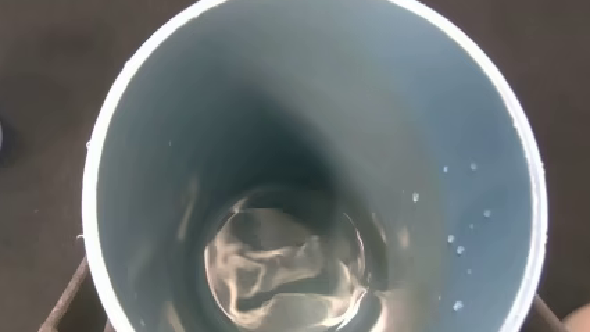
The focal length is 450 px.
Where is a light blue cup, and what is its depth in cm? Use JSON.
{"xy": [376, 92], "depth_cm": 10.4}
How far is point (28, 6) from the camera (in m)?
0.312
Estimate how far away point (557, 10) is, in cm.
30.6
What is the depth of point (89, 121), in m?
0.290
